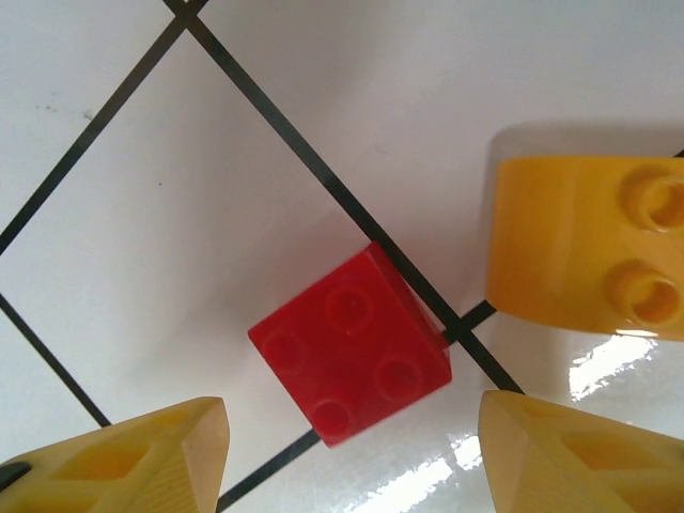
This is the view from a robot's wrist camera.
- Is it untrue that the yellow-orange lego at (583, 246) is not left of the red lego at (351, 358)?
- no
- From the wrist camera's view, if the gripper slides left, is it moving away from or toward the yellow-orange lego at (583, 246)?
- away from
